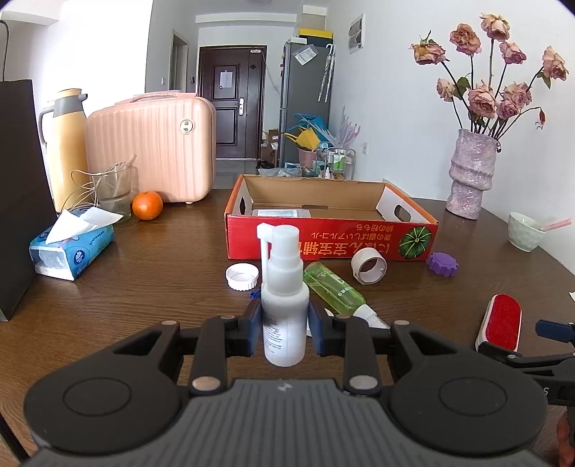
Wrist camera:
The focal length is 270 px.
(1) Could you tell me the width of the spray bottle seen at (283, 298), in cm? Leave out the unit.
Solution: 2.4
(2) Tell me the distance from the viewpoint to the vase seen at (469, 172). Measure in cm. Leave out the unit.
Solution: 57.5
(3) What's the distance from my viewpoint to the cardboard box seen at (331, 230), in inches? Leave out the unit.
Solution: 14.5
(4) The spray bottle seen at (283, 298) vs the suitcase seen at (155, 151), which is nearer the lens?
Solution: spray bottle
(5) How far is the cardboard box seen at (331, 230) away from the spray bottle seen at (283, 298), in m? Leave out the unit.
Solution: 0.252
